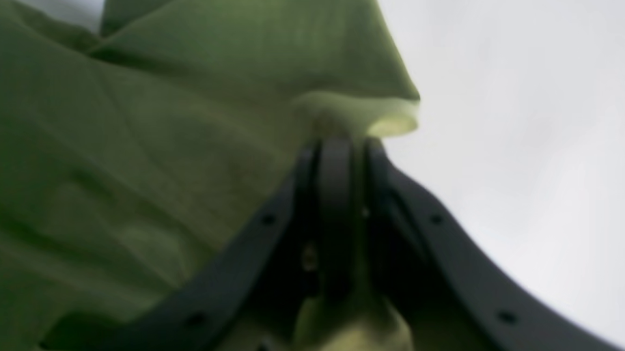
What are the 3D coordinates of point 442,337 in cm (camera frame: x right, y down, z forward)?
(2.5, 3.1, 6.8)

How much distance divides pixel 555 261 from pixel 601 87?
10.5 cm

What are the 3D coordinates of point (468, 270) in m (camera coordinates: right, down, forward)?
(0.029, 0.017, 0.065)

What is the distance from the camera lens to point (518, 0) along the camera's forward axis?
0.205 m

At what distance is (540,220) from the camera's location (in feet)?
0.655

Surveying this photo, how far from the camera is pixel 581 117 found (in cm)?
20.1

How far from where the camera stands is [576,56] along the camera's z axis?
202 millimetres

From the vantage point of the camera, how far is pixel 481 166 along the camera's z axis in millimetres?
204

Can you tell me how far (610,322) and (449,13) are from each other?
200mm

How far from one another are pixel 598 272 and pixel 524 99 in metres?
0.109

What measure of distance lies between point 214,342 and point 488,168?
18.9 cm

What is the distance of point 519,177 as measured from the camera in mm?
202

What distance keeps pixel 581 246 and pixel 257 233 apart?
8.08 inches

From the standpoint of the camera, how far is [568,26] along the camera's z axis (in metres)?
0.203

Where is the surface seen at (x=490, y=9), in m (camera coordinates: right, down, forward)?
(0.102, -0.095, 0.206)

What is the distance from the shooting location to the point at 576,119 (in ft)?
0.660

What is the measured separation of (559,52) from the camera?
20.3 cm
